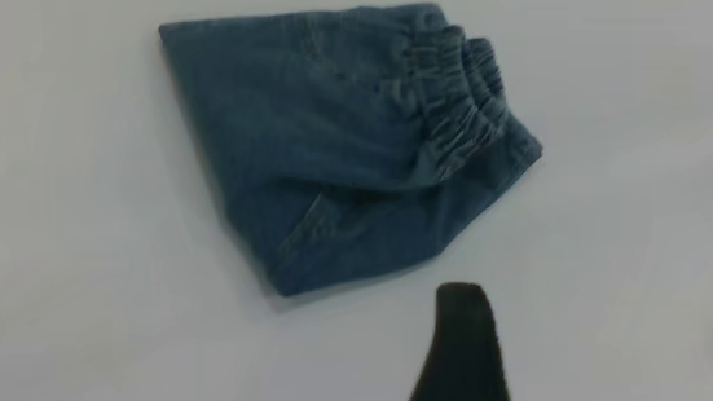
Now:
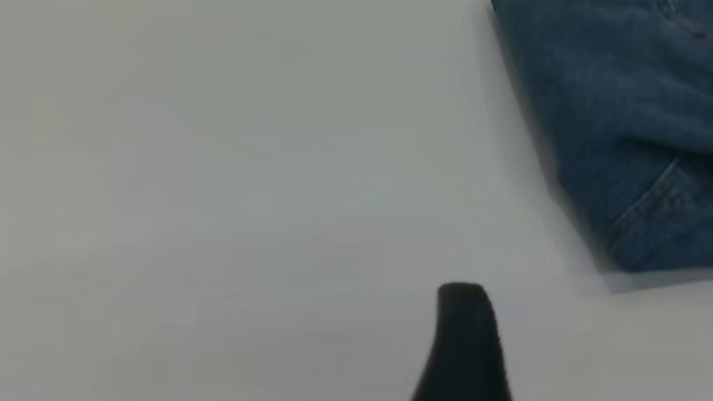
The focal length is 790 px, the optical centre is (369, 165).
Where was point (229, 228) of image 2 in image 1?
out of view
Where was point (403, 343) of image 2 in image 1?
[82, 393]
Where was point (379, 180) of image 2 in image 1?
[52, 232]
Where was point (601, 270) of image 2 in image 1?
[266, 295]
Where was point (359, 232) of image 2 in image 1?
[32, 288]
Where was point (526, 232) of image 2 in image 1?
[197, 268]
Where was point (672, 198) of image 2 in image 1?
[319, 227]
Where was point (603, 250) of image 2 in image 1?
[266, 276]
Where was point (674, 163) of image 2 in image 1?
[320, 196]
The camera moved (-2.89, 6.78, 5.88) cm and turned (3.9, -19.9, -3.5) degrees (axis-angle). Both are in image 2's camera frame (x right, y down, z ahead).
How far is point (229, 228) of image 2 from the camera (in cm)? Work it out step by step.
Match in image 1: out of view, so can't triangulate
Estimated depth ≈ 50.3 cm
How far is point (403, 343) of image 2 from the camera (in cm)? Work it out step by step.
Match in image 1: (82, 393)
Lens distortion: small
Without the rotation = (82, 393) rotated by (-3.9, 19.9, 3.5) degrees = (351, 427)
Disparity in y = 427 − 343 = 84 px
Pixels from centre = 427 − 165 = 262 px
Depth = (focal length × move down − pixels from centre × move ahead) ÷ disparity = (790 × 6.78 − 262 × 5.88) ÷ 84 = (5356.2 − 1540.56) ÷ 84 = 3815.64 ÷ 84 = 45.4 cm
